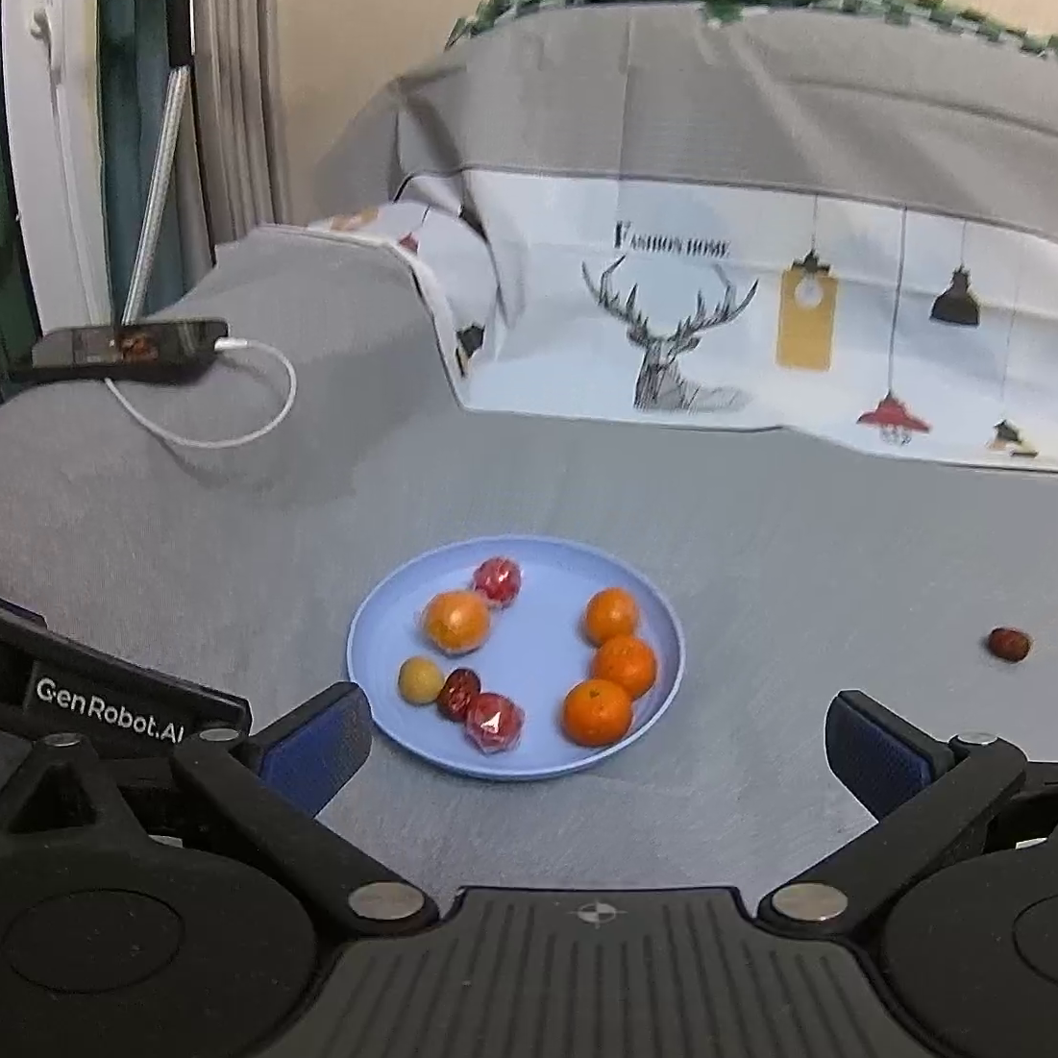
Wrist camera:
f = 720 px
In a left-right flipped copy of this picture, which side would the orange fruit seen at column 598, row 710 be on relative to the small yellow round fruit seen at column 422, row 679, left or right?
A: left
B: right
Answer: A
If the orange fruit seen at column 598, row 710 slides left in the image, does the sideways gap between it and the small yellow round fruit seen at column 422, row 679 get smaller?
A: no
B: yes
Answer: B
